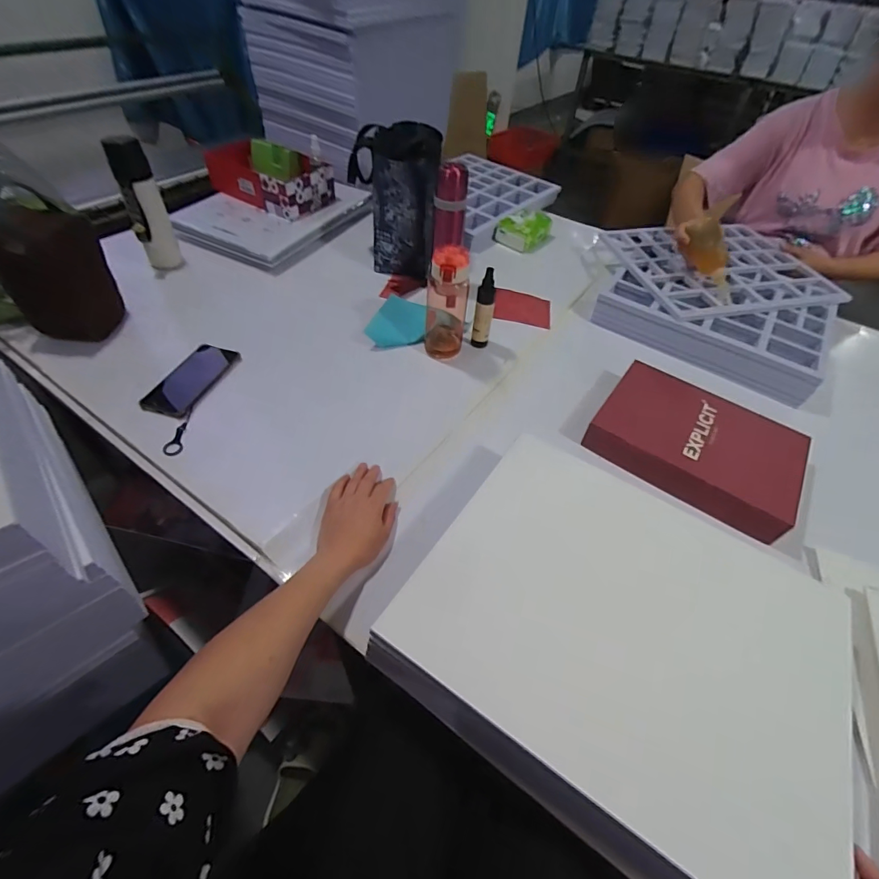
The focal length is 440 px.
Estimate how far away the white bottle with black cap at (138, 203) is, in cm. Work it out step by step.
Opposite edges: (119, 135), (170, 271)
Actual size ≈ 30.3 cm
Size in the image = √((170 - 119)² + (271 - 135)²) = 145 px
Distance = focal length × actual size / size in the image = 440 × 30.3 / 145 = 91.9 cm
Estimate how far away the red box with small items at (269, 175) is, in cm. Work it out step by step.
Opposite edges: (205, 152), (334, 201)
Actual size ≈ 35.7 cm
Size in the image = √((334 - 205)² + (201 - 152)²) = 138 px
Distance = focal length × actual size / size in the image = 440 × 35.7 / 138 = 113.8 cm
